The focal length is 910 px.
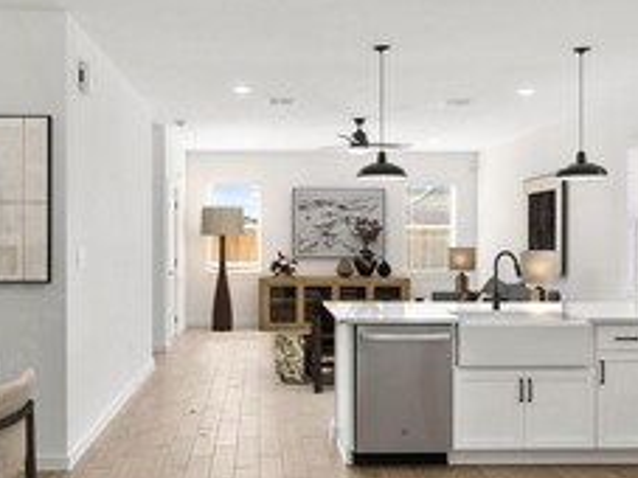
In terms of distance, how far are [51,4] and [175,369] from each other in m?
4.66

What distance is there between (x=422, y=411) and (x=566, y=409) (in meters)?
0.83

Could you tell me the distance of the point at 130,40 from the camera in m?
5.86

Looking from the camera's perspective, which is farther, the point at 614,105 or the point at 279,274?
the point at 279,274

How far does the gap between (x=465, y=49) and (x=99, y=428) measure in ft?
11.6

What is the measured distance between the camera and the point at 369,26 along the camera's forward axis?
216 inches

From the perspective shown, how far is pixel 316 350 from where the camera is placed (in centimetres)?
798

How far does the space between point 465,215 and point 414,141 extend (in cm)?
184

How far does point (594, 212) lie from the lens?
838 cm

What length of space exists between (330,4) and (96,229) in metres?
2.22

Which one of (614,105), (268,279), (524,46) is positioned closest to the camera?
(524,46)

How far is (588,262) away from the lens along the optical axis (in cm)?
847

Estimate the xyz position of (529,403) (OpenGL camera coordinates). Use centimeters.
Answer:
(121, -96, -528)

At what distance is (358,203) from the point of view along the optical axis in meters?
12.8

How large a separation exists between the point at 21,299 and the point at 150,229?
3937mm

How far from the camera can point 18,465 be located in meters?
3.07

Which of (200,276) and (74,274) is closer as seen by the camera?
(74,274)

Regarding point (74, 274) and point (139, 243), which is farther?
point (139, 243)

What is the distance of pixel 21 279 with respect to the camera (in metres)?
5.10

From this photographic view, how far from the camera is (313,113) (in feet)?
29.7

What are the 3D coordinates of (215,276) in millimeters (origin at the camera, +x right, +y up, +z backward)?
(-1478, -542, -12782)

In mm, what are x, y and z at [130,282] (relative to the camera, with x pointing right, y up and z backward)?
(-1596, -371, -7626)

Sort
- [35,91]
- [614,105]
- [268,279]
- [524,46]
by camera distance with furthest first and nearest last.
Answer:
[268,279], [614,105], [524,46], [35,91]
